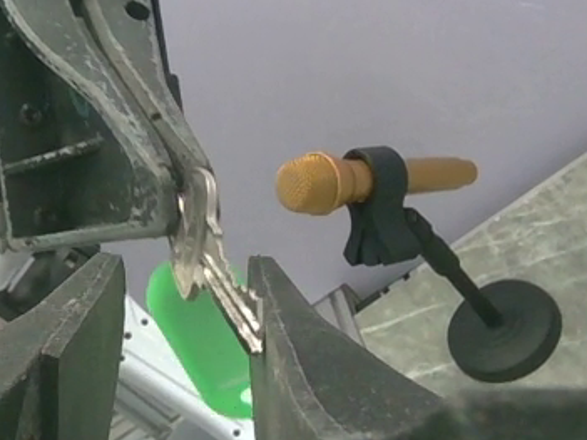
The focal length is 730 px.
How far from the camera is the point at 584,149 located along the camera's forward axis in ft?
2.856

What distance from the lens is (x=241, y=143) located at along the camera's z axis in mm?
787

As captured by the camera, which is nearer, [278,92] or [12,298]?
[12,298]

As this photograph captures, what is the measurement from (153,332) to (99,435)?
0.458 metres

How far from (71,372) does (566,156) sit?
33.60 inches

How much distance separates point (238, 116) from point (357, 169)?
0.224m

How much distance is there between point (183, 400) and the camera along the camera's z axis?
0.573m

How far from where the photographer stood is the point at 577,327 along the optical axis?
70.0 cm

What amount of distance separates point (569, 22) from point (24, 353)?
0.797 m

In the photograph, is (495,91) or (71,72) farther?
(495,91)

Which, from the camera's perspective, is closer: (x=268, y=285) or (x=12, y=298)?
(x=268, y=285)

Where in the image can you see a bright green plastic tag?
[201,343]

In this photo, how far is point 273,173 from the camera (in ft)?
2.673

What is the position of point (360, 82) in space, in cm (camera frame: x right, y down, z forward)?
(6.8, -14.6, 77.5)

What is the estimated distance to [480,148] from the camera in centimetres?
84.5

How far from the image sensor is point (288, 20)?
72.6 cm

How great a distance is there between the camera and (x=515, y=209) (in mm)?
842

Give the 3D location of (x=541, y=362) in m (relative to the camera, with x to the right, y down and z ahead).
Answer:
(0.222, 0.128, 0.696)
